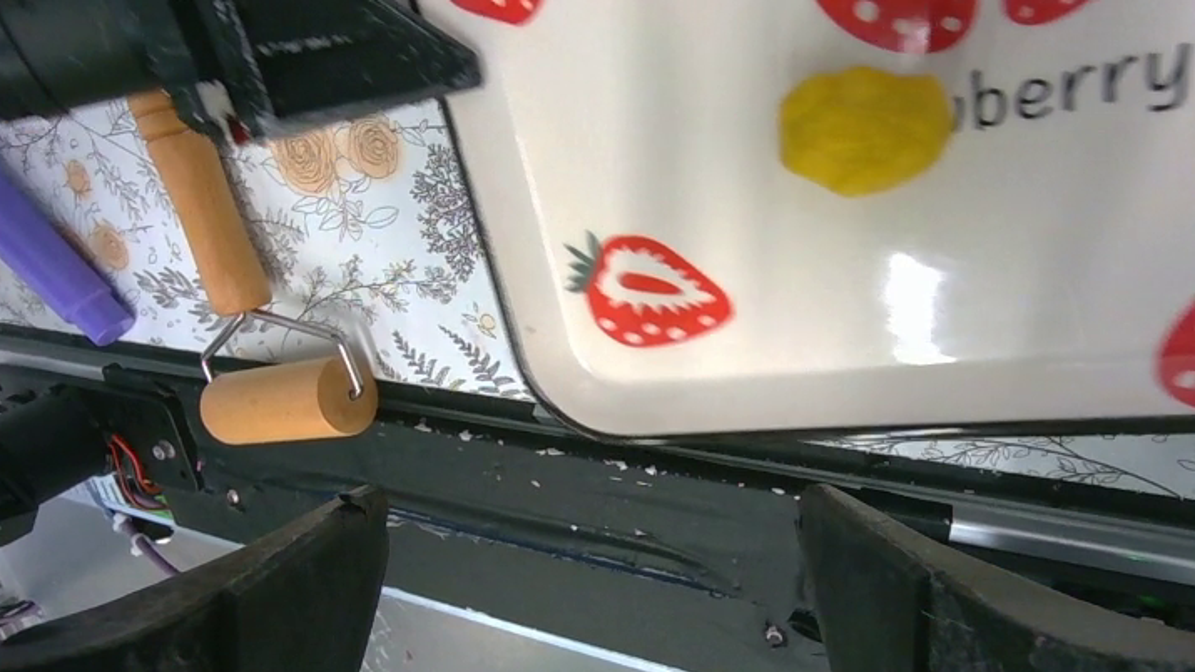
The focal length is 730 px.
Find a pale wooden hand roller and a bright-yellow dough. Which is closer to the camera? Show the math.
Pale wooden hand roller: at (306, 400), depth ≈ 34.9 cm
Bright-yellow dough: at (863, 117), depth ≈ 22.4 cm
Comparison: 22.4 < 34.9
Closer to the camera: bright-yellow dough
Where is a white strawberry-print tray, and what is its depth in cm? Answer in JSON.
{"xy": [1060, 285], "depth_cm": 22.7}
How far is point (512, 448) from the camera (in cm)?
35.7
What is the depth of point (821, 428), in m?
0.282
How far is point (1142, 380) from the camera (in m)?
0.230
